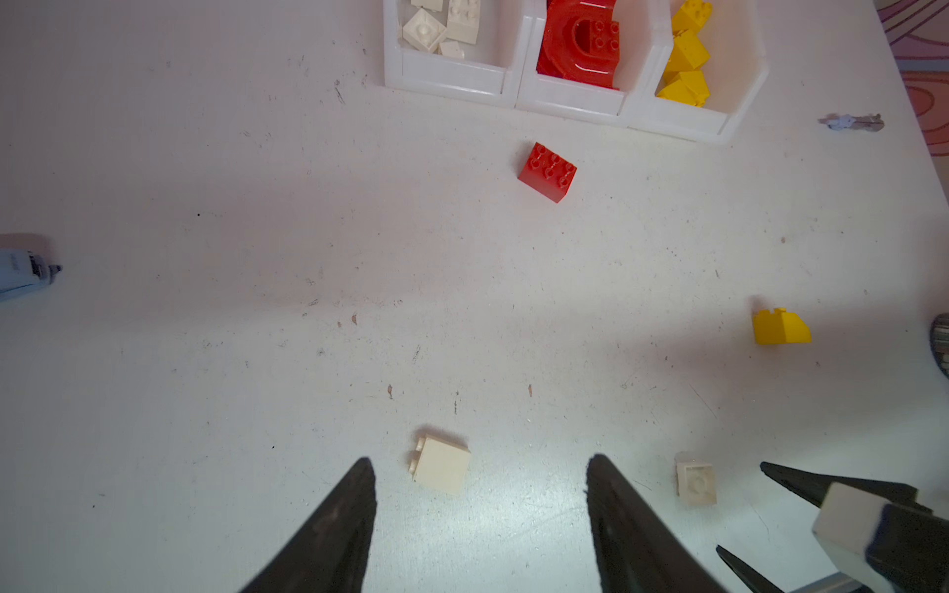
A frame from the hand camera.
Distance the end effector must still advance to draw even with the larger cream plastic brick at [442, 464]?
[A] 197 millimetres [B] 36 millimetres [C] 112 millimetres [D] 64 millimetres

C

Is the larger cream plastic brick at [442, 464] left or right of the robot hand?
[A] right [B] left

B

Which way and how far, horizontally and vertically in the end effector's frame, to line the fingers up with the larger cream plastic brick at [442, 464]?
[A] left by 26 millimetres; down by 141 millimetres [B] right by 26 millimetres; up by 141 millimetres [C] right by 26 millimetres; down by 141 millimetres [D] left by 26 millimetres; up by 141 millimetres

A

